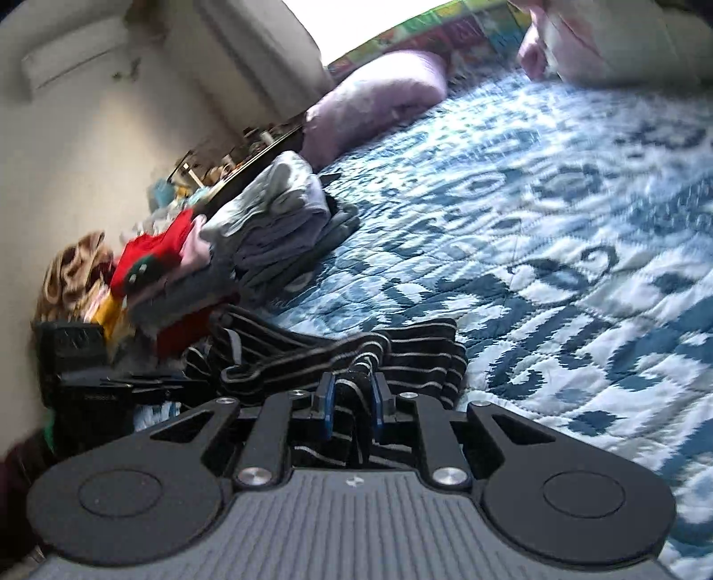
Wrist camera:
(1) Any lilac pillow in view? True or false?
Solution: True
